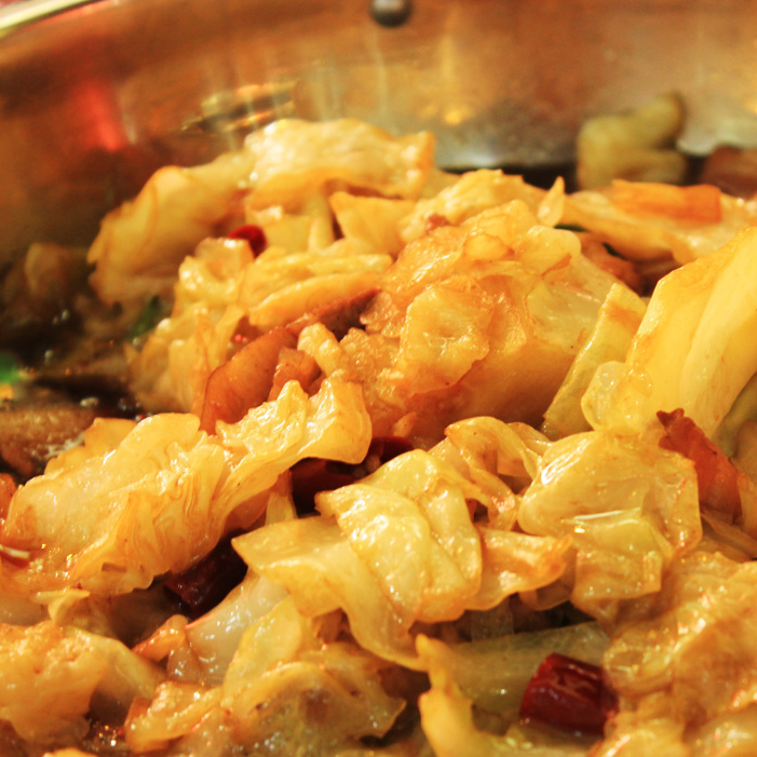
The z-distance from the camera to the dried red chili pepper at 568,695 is 12 in.
